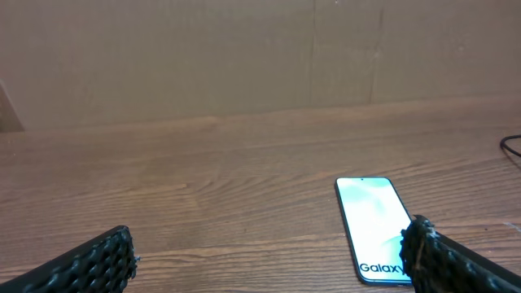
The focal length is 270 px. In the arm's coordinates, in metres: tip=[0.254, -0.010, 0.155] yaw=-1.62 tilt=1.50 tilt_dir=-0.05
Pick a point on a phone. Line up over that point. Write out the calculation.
Phone: at (375, 215)
Spot straight below the gripper: below the image
Gap right in the image ≈ 0.130 m
Gap up in the image ≈ 0.165 m
Image right, in the arm's axes = (cos(yaw), sin(yaw)) = (cos(-1.62), sin(-1.62)) = (-0.049, -0.999)
Image up, in the arm's axes = (-sin(yaw), cos(yaw)) = (0.999, -0.049)
Move = gap right × image right + gap up × image up = 0.130 × (-0.049, -0.999) + 0.165 × (0.999, -0.049) = (0.158, -0.138) m
Goal = tip + move = (0.254, -0.010) + (0.158, -0.138) = (0.412, -0.148) m
Distance to move = √(0.158² + (-0.138)²) = 0.210 m
Lined up to begin with (within 0.02 m)? 0.210 ≥ 0.02, so no
